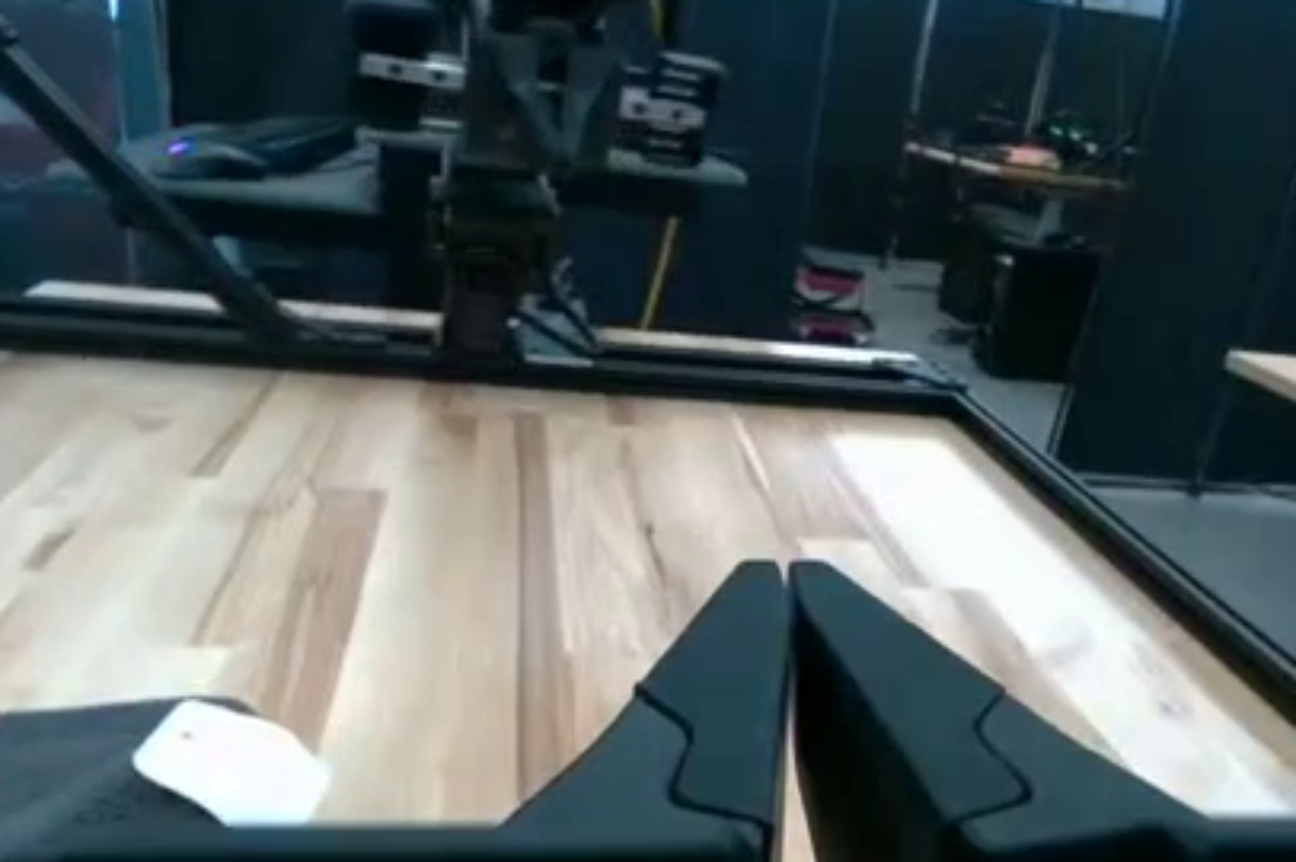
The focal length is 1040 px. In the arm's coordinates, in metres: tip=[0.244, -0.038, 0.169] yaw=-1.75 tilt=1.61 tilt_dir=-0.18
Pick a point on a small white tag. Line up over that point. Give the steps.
Small white tag: pixel (221, 755)
Spot straight below the gripper: below the picture
Error right in the picture ≈ -0.116 m
Error up in the picture ≈ 0.135 m
Picture right, in the arm's axes = (cos(yaw), sin(yaw)) = (cos(-1.75), sin(-1.75)) = (-0.178, -0.984)
Picture up, in the arm's axes = (-sin(yaw), cos(yaw)) = (0.984, -0.178)
Move = error right × picture right + error up × picture up = -0.116 × (-0.178, -0.984) + 0.135 × (0.984, -0.178) = (0.153, 0.090) m
New position = tip + move = (0.244, -0.038) + (0.153, 0.090) = (0.397, 0.052) m
Distance to move = √(0.153² + 0.090²) = 0.178 m
Lined up already (within 0.02 m)? 0.178 ≥ 0.02, so no
